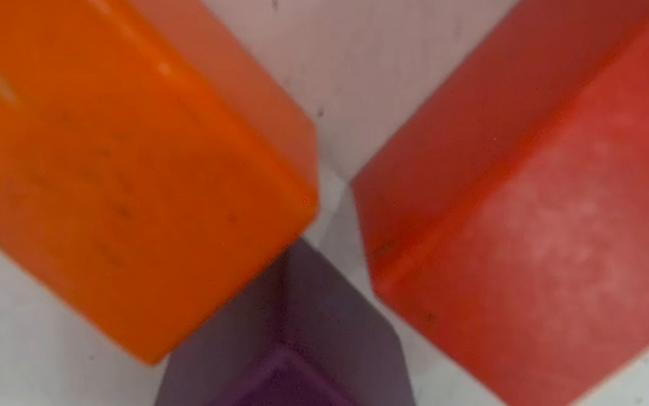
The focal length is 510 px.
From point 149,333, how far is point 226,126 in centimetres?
2.5

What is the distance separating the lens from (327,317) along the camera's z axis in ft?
0.24

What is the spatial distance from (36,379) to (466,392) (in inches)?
3.32

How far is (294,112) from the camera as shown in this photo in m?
0.07

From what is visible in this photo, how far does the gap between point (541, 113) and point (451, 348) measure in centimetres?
2.7

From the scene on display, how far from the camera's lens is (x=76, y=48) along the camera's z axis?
0.148 ft

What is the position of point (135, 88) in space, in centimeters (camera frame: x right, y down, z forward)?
(-1.8, -1.0, 4.7)

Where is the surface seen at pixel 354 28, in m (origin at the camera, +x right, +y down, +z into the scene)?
(0.004, -0.024, 0.074)

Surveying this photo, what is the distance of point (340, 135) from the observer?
8.0 centimetres

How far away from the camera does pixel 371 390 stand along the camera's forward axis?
0.238 feet

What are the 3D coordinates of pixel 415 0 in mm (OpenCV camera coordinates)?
(13, -27, 73)

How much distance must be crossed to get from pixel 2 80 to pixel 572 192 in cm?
5.7

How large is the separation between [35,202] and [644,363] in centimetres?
10.7

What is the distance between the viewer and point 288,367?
6.2 centimetres

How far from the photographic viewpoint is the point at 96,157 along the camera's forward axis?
0.05m

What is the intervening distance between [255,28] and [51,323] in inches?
2.53

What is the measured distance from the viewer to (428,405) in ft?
0.34

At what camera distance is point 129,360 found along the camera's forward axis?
0.10 metres
